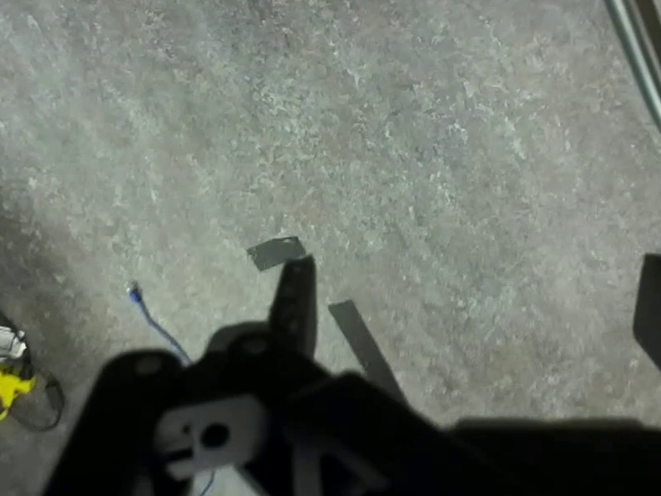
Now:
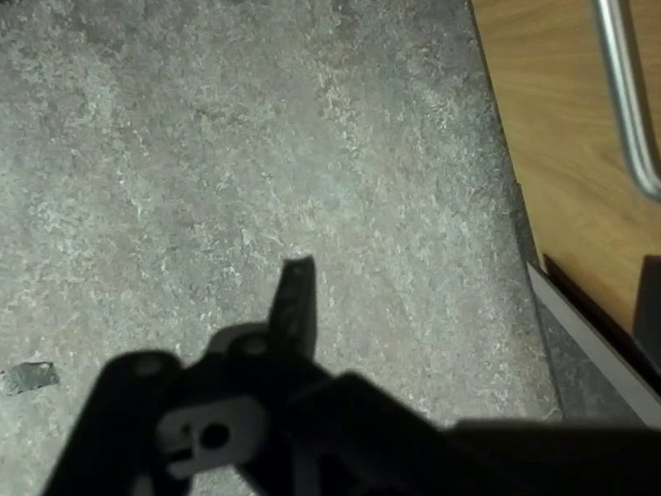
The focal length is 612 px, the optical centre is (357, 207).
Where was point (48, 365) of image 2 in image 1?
[293, 239]
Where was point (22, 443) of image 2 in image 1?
hidden
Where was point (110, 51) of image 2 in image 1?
out of view
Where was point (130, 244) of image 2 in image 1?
[352, 115]
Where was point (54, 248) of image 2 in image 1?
[282, 129]
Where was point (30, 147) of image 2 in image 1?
[244, 33]
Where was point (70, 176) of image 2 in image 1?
[285, 56]
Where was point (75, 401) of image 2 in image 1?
[322, 269]
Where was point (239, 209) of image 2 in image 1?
[458, 61]
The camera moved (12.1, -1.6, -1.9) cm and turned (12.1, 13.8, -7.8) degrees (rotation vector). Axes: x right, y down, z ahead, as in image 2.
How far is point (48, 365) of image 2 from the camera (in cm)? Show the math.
Same point in image 1: (293, 239)
Lens distortion: small
Corrected for the turn = (293, 239) rotated by (-12.1, -13.8, 7.8) degrees = (118, 357)
Disparity in x = 118 − 48 = 70 px
Pixels from centre = 118 − 357 = -239 px
Depth = (focal length × move right − pixels from centre × move ahead) / disparity = (612 × 12.1 − (-239) × (-1.9)) / 70 = (7405.2 − 454.1) / 70 = 6951.1 / 70 = 99.3 cm
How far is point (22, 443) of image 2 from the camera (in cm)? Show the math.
Same point in image 1: hidden, so can't triangulate
Depth by eye ≈ 102.6 cm
